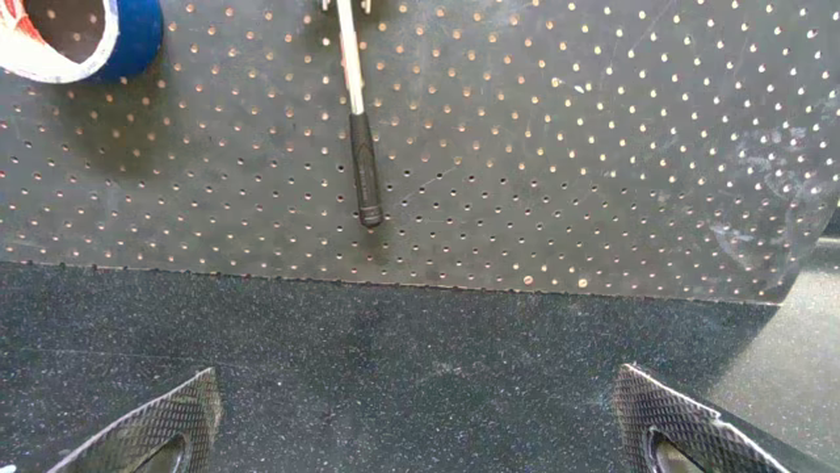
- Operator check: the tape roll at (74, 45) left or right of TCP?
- Left.
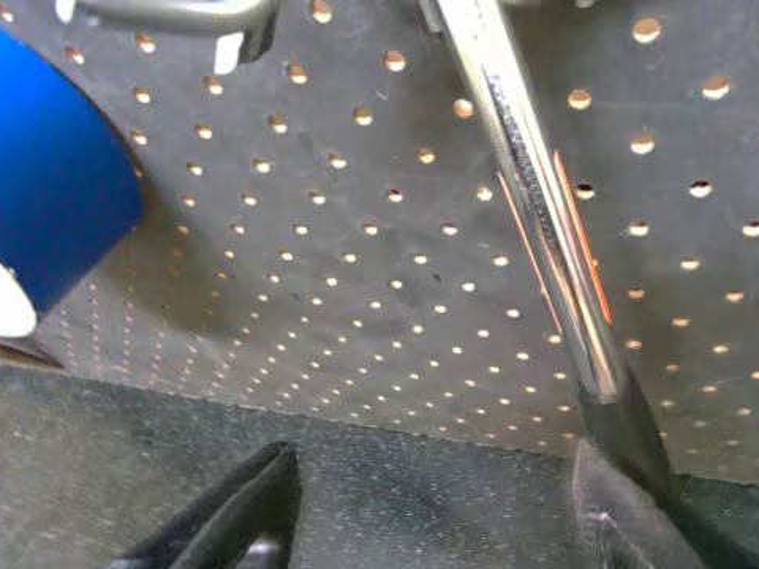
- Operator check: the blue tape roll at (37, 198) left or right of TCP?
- Left.
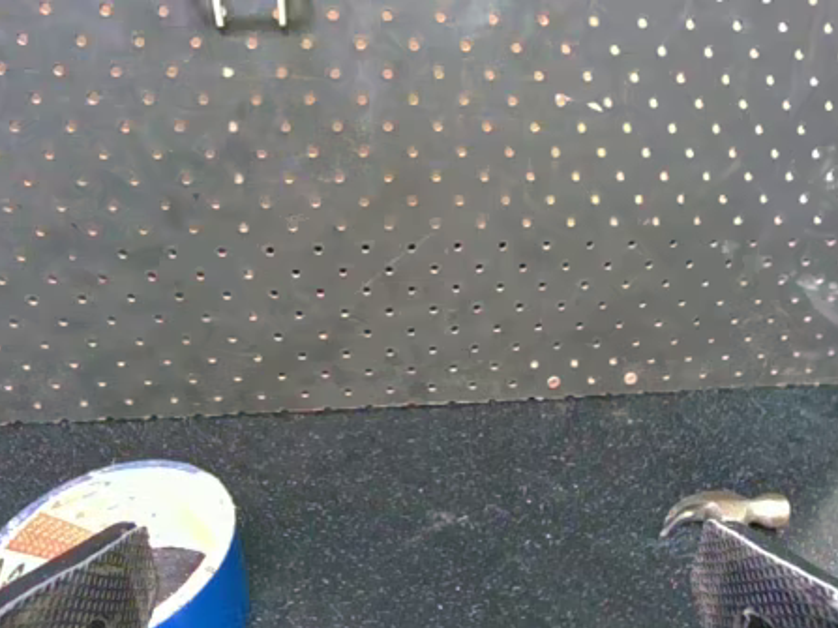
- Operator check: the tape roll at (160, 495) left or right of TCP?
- Left.
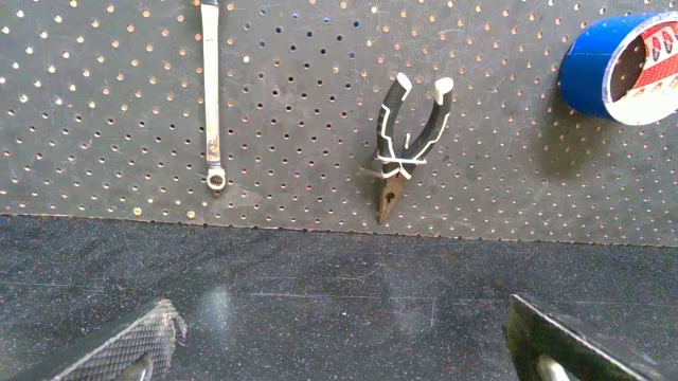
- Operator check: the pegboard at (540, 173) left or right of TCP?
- Right.
